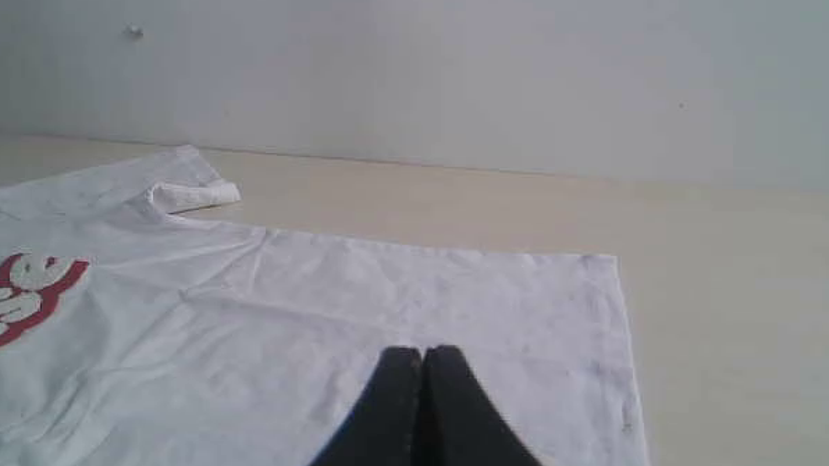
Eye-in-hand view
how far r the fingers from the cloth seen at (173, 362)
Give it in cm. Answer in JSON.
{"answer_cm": 36}

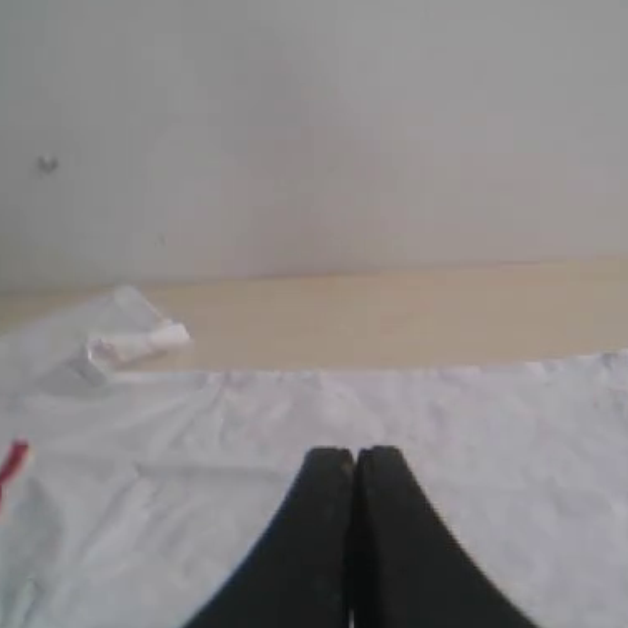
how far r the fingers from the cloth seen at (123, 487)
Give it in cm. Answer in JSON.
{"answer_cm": 41}

